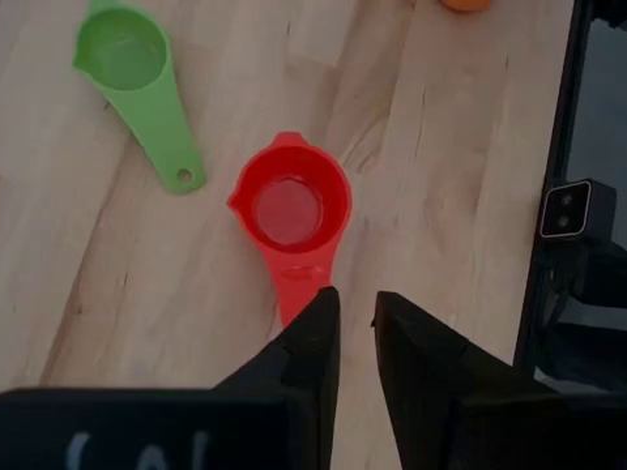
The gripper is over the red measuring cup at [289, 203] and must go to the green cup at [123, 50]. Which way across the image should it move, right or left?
left
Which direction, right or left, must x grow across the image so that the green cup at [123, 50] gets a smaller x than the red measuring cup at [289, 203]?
right
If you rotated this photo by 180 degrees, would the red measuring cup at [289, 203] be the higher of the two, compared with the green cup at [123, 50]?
yes
